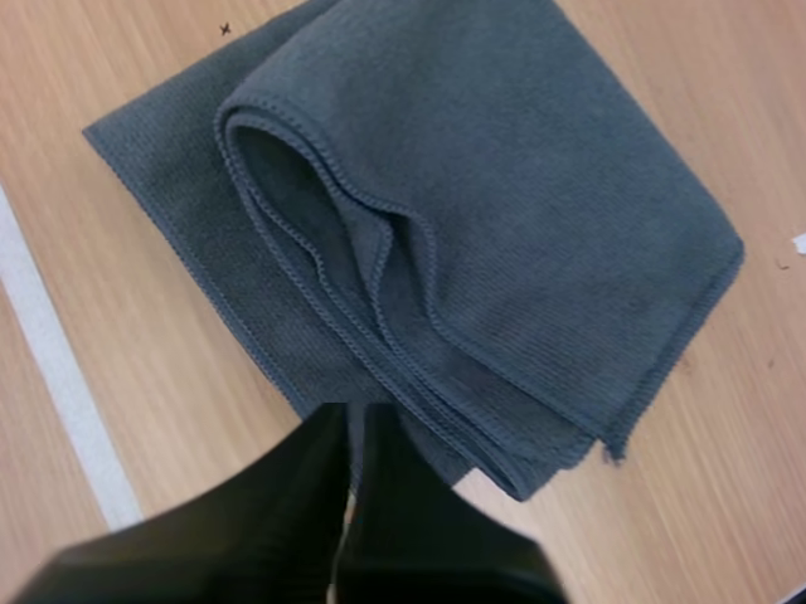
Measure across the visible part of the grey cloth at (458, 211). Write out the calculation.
True size: about 18.1 cm
Opposite edges: (259, 366), (620, 87)
Size in pixels = sqrt((620 - 259)^2 + (366 - 87)^2) = 456 px
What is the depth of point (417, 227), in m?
0.17
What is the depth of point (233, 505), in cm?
7.1
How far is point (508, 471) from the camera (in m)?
0.17
